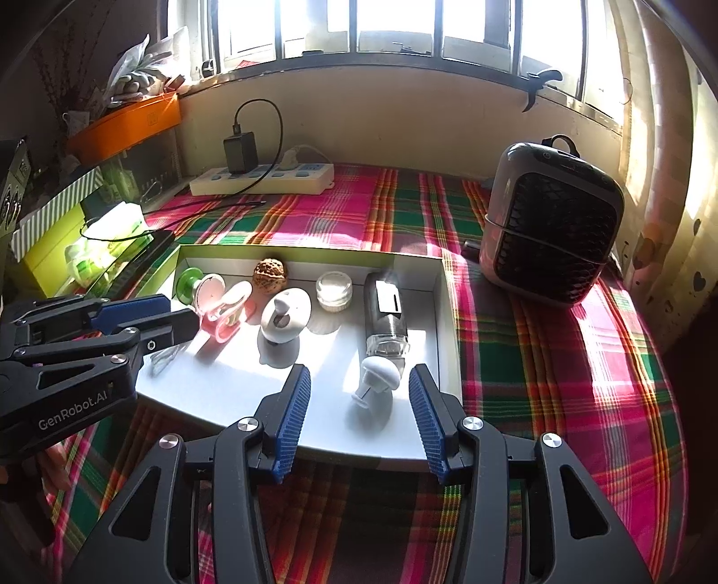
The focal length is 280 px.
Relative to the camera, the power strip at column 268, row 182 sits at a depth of 36.5 centimetres.
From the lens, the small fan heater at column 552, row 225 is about 16.4 centimetres away.
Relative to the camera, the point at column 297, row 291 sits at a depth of 19.5 centimetres.
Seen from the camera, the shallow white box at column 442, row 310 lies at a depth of 18.5 centimetres.
